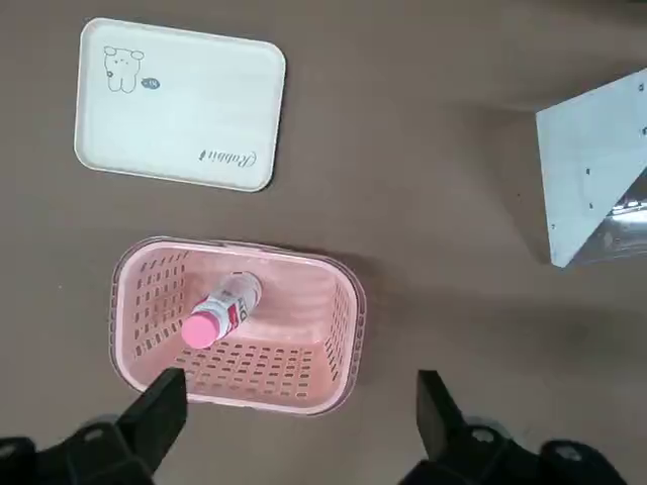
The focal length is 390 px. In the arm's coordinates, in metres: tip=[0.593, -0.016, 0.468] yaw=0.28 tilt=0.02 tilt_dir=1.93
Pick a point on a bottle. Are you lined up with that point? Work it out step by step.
Bottle: pixel (229, 303)
Spot straight below the gripper: (323, 265)
Error right in the picture ≈ -0.114 m
Error up in the picture ≈ -0.049 m
Picture right, in the arm's axes = (cos(yaw), sin(yaw)) = (cos(0.28), sin(0.28)) = (0.961, 0.276)
Picture up, in the arm's axes = (-sin(yaw), cos(yaw)) = (-0.276, 0.961)
Move = error right × picture right + error up × picture up = -0.114 × (0.961, 0.276) + (-0.049) × (-0.276, 0.961) = (-0.096, -0.079) m
Target = tip + move = (0.593, -0.016) + (-0.096, -0.079) = (0.497, -0.095) m
Distance to move = √((-0.096)² + (-0.079)²) = 0.124 m
Lined up (within 0.02 m)? 0.124 ≥ 0.02, so no
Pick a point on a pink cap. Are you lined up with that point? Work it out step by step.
Pink cap: pixel (200, 328)
Spot straight below the gripper: (323, 265)
Error right in the picture ≈ -0.132 m
Error up in the picture ≈ -0.065 m
Picture right, in the arm's axes = (cos(yaw), sin(yaw)) = (cos(0.28), sin(0.28)) = (0.961, 0.276)
Picture up, in the arm's axes = (-sin(yaw), cos(yaw)) = (-0.276, 0.961)
Move = error right × picture right + error up × picture up = -0.132 × (0.961, 0.276) + (-0.065) × (-0.276, 0.961) = (-0.109, -0.099) m
Target = tip + move = (0.593, -0.016) + (-0.109, -0.099) = (0.484, -0.115) m
Distance to move = √((-0.109)² + (-0.099)²) = 0.147 m
Lined up (within 0.02 m)? 0.147 ≥ 0.02, so no
